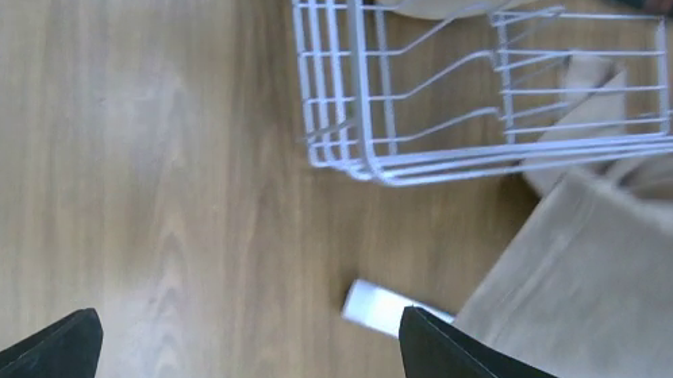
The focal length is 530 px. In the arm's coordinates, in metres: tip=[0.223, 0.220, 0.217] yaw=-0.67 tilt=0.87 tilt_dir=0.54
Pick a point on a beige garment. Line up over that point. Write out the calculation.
Beige garment: at (587, 300)
Going straight down, the gripper lands at: (136, 260)
Error right in the image ≈ 0.138 m
Error up in the image ≈ -0.005 m
Image right, in the arm's axes = (cos(yaw), sin(yaw)) = (cos(-0.67), sin(-0.67)) = (0.784, -0.621)
Image up, in the arm's axes = (-sin(yaw), cos(yaw)) = (0.621, 0.784)
Move = error right × image right + error up × image up = 0.138 × (0.784, -0.621) + (-0.005) × (0.621, 0.784) = (0.105, -0.090) m
Goal = tip + move = (0.223, 0.220) + (0.105, -0.090) = (0.328, 0.130) m
Distance to move = √(0.105² + (-0.090)²) = 0.138 m
Lined up already (within 0.02 m)? 0.138 ≥ 0.02, so no
